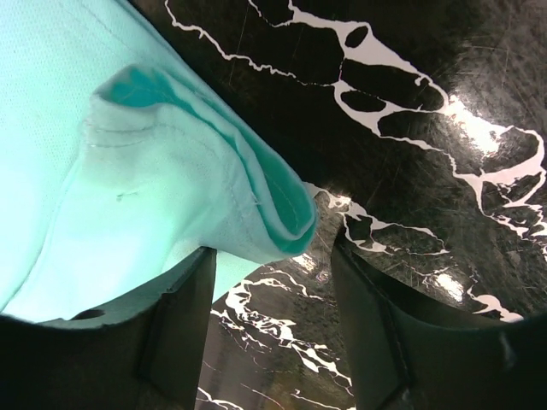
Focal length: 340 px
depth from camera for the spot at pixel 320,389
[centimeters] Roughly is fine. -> 23 cm, roughly.
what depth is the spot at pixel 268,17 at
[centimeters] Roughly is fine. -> Close to 10 cm.
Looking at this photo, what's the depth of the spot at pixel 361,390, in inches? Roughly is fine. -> Roughly 4 in from the viewpoint.
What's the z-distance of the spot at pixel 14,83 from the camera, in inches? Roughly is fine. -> 5 in, roughly.
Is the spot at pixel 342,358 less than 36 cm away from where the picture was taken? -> Yes.
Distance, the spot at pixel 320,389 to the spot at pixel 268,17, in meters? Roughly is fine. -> I'd say 0.22 m.
